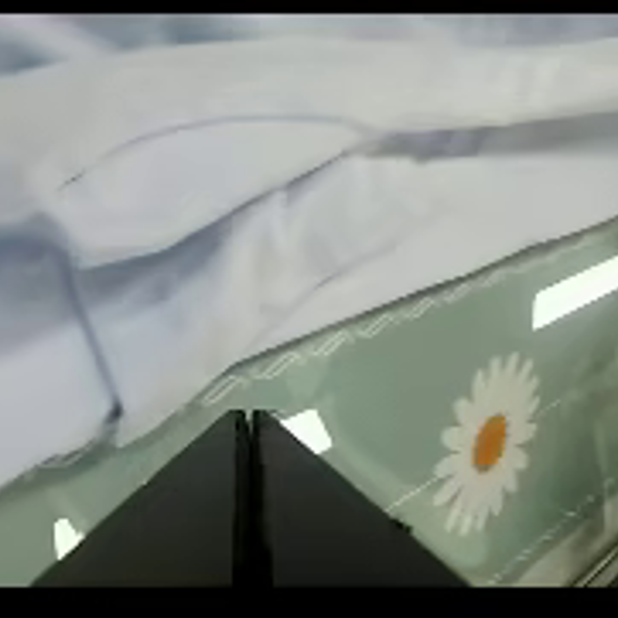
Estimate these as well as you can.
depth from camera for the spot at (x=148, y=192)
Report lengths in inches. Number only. 11.8
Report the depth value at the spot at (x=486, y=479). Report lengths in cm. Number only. 53.6
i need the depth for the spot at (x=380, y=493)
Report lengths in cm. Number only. 45.5
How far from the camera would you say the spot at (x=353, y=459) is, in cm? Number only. 43.1
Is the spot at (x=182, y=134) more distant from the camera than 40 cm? no
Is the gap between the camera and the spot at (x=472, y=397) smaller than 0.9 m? yes
